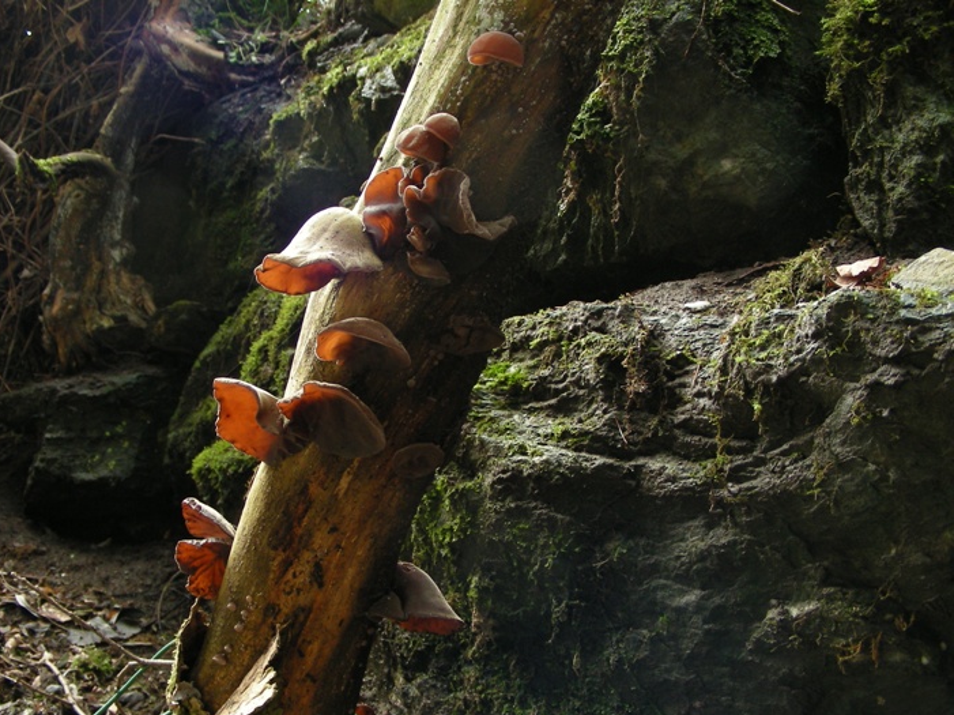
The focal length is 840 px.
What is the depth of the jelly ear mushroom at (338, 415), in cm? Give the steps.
Endpoints: (302, 384), (382, 451)
Physical size ~ 5.4 cm
Apparent size = sqrt((382 - 302)**2 + (451 - 384)**2) = 104 px
Depth = focal length * physical size / apparent size = 840 * 5.4 / 104 = 43.6 cm
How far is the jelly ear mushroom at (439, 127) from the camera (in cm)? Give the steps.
Endpoints: (426, 118), (458, 140)
Physical size ~ 2.0 cm
Apparent size = sqrt((458 - 426)**2 + (140 - 118)**2) = 39 px
Depth = focal length * physical size / apparent size = 840 * 2.0 / 39 = 43.1 cm
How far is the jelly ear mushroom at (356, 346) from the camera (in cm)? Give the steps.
Endpoints: (315, 349), (410, 356)
Physical size ~ 5.0 cm
Apparent size = sqrt((410 - 315)**2 + (356 - 349)**2) = 95 px
Depth = focal length * physical size / apparent size = 840 * 5.0 / 95 = 44.2 cm
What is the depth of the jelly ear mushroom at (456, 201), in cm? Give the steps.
Endpoints: (428, 175), (498, 238)
Physical size ~ 4.8 cm
Apparent size = sqrt((498 - 428)**2 + (238 - 175)**2) = 94 px
Depth = focal length * physical size / apparent size = 840 * 4.8 / 94 = 42.9 cm
